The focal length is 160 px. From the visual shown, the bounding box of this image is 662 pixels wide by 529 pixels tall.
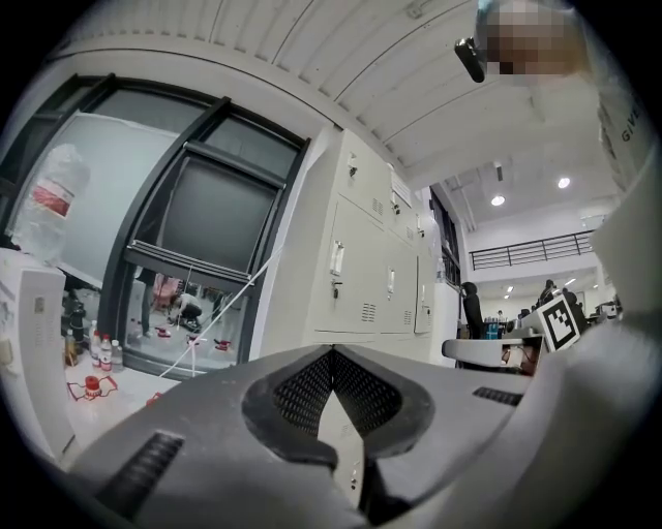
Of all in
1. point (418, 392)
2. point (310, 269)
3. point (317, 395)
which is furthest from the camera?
point (310, 269)

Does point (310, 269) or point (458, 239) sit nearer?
point (310, 269)

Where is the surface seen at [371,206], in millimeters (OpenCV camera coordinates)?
(174, -241, 625)

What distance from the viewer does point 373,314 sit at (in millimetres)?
539

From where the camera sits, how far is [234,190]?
1032 millimetres

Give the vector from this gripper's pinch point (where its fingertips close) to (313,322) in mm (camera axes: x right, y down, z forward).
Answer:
(-52, 106, 289)

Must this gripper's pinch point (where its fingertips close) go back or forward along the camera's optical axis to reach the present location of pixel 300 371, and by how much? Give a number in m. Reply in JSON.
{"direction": "back", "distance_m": 0.041}

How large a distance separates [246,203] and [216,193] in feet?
0.793

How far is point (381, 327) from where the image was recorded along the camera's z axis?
55.4 centimetres

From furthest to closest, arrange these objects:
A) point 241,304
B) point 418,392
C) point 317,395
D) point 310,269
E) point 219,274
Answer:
point 241,304 > point 219,274 > point 310,269 > point 317,395 > point 418,392

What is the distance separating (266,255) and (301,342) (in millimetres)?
764

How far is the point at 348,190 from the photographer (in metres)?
0.552

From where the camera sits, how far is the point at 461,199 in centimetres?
416.7

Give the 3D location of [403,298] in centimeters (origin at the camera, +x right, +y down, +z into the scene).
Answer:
(33.7, 16.2, 67.2)

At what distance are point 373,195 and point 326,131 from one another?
1.097m

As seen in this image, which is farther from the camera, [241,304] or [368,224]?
[241,304]

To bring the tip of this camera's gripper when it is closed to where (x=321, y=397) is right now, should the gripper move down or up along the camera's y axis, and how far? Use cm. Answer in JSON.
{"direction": "down", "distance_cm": 3.6}

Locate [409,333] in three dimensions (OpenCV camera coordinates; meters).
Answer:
(0.380, 0.341, 0.673)

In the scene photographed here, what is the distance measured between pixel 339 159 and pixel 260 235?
84.0 centimetres

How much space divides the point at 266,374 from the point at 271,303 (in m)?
0.687

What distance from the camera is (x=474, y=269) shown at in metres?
4.964

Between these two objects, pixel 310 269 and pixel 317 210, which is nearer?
pixel 310 269

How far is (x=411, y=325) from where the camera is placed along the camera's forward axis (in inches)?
27.25

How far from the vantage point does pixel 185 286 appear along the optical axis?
0.734m

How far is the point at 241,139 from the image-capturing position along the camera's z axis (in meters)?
1.127

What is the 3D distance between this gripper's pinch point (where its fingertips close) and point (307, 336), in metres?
0.314

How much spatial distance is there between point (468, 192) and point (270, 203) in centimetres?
584.6
